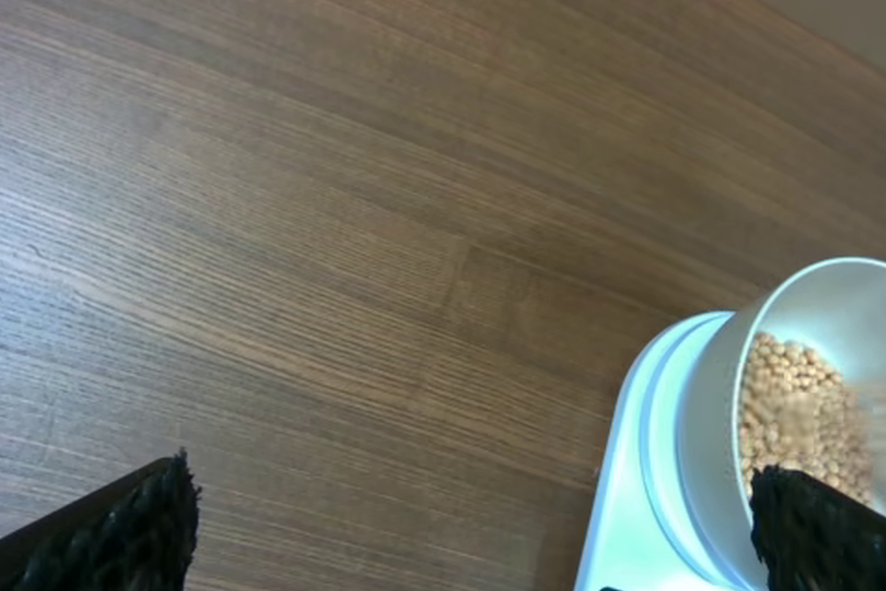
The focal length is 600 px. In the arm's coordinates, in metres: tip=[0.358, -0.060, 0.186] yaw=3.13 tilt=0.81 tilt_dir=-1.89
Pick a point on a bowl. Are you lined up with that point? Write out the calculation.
Bowl: pixel (855, 308)
Where the gripper would land if lowered vertically: (353, 480)
Offset right in the image ≈ 0.230 m
Offset up in the image ≈ 0.083 m
Image right, in the arm's axes = (cos(yaw), sin(yaw)) = (cos(3.13), sin(3.13)) = (-1.000, 0.012)
Image up, in the arm's axes = (-sin(yaw), cos(yaw)) = (-0.012, -1.000)
Move = offset right · image right + offset up · image up = 0.230 · (-1.000, 0.012) + 0.083 · (-0.012, -1.000) = (-0.231, -0.080) m
Goal = tip + move = (0.358, -0.060) + (-0.231, -0.080) = (0.127, -0.140) m
Length of the move = √((-0.231)² + (-0.080)²) = 0.244 m
Lined up (within 0.02 m)? 0.244 ≥ 0.02, so no
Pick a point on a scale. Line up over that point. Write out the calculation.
Scale: pixel (649, 569)
Where the gripper would land if lowered vertically: (353, 480)
Offset right in the image ≈ 0.139 m
Offset up in the image ≈ -0.039 m
Image right, in the arm's axes = (cos(yaw), sin(yaw)) = (cos(3.13), sin(3.13)) = (-1.000, 0.012)
Image up, in the arm's axes = (-sin(yaw), cos(yaw)) = (-0.012, -1.000)
Move = offset right · image right + offset up · image up = 0.139 · (-1.000, 0.012) + (-0.039) · (-0.012, -1.000) = (-0.139, 0.041) m
Goal = tip + move = (0.358, -0.060) + (-0.139, 0.041) = (0.219, -0.019) m
Length of the move = √((-0.139)² + 0.041²) = 0.145 m
Lined up before the move (within 0.02 m)? 0.145 ≥ 0.02, so no
